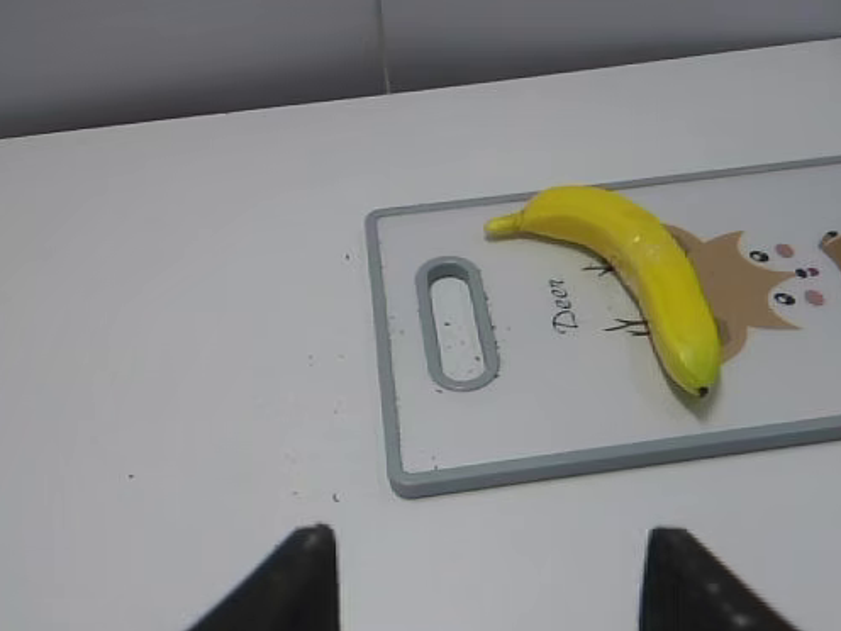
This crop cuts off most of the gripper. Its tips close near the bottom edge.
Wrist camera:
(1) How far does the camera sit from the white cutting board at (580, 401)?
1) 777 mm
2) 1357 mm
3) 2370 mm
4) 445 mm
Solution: 4) 445 mm
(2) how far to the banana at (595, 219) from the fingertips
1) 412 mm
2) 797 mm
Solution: 1) 412 mm
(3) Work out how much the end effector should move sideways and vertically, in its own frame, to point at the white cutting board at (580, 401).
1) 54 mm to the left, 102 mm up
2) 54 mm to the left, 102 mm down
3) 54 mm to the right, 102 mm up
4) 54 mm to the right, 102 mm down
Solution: 4) 54 mm to the right, 102 mm down
